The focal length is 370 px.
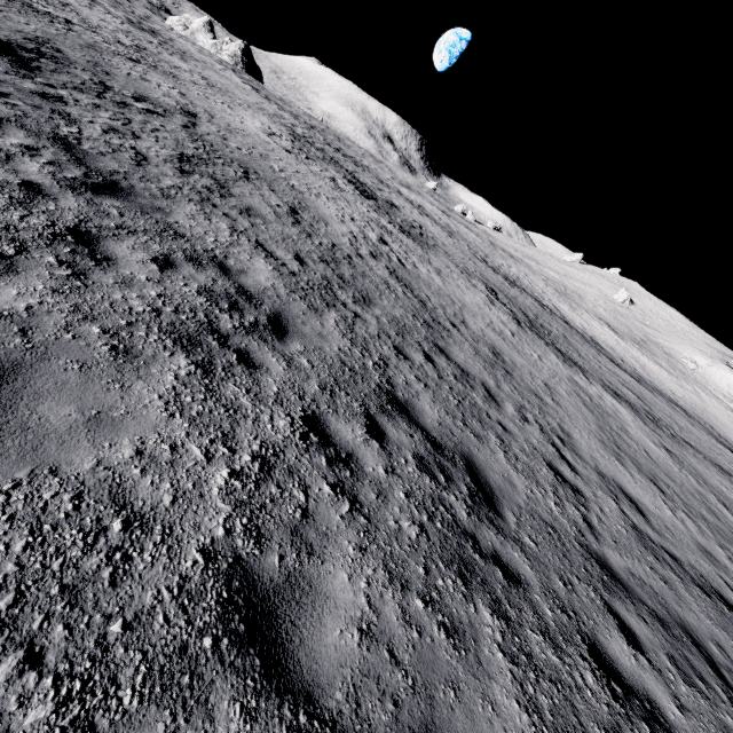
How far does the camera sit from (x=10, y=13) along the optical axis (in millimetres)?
12922

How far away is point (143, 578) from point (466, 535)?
3.46 metres

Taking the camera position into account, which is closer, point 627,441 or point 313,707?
point 313,707

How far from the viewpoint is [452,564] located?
392 centimetres

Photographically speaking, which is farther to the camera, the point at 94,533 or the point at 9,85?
the point at 9,85

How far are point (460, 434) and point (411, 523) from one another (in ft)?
9.69

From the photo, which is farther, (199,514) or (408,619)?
(408,619)

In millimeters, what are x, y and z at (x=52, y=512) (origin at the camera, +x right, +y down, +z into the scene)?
(-1984, 921, 2312)

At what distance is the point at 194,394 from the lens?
3795mm

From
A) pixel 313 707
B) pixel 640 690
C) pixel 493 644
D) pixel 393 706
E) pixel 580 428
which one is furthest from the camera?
pixel 580 428

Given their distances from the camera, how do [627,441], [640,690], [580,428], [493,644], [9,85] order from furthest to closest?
[627,441]
[580,428]
[9,85]
[640,690]
[493,644]

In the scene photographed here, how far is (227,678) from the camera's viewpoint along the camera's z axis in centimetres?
213

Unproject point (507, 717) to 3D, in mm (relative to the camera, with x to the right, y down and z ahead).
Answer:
(1116, 2769, 2891)

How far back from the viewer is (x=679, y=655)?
495cm

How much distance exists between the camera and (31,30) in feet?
41.4

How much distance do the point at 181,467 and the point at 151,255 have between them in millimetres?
3995

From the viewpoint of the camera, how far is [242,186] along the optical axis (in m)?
11.8

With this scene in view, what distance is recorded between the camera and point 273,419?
4.15 m

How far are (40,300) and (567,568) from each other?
7155 mm

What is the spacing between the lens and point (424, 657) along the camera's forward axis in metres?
2.89

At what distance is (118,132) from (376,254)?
8580 mm

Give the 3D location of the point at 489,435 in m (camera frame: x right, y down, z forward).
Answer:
(2.46, 1.38, 7.32)

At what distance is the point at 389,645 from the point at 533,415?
27.2ft
